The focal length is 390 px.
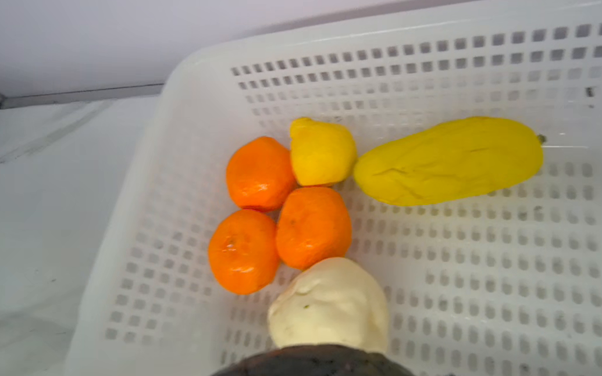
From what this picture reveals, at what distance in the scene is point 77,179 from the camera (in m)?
0.489

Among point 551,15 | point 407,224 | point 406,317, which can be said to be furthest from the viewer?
point 407,224

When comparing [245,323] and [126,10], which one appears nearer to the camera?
[245,323]

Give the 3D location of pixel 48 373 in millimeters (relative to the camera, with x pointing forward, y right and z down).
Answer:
(387, -248, 170)

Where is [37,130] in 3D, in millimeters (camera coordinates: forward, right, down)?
(570, -388, -80)

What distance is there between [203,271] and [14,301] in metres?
0.282

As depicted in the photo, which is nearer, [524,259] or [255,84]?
[524,259]

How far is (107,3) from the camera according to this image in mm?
406

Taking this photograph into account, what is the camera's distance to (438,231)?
28.9 cm

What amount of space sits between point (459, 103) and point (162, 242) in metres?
0.237

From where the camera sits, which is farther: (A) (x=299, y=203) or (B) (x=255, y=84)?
(B) (x=255, y=84)

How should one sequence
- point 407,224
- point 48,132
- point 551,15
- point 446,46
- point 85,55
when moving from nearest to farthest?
point 551,15
point 446,46
point 407,224
point 85,55
point 48,132

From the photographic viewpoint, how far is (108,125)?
0.506 m

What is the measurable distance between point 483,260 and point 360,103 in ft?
0.449

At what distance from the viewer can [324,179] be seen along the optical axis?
0.300m

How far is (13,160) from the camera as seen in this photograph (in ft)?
1.858

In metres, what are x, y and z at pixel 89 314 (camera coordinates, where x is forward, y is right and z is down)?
(0.257, -0.139, 0.077)

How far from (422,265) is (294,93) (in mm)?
157

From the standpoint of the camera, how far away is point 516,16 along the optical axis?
0.221 metres

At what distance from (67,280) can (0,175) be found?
252mm

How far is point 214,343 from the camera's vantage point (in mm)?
321

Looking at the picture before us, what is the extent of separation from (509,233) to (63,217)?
474mm

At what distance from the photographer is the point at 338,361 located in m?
0.086
